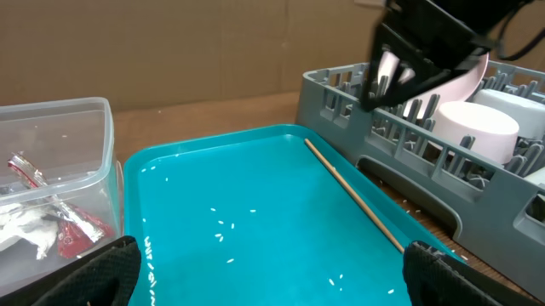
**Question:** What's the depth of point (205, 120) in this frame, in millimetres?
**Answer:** The range from the camera to point (205, 120) is 538 millimetres.

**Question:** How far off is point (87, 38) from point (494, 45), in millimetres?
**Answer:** In the real scene, point (494, 45) and point (87, 38) are separated by 568 millimetres, point to point.

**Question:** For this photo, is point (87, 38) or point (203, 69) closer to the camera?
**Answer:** The nearer to the camera, of point (87, 38) and point (203, 69), is point (87, 38).

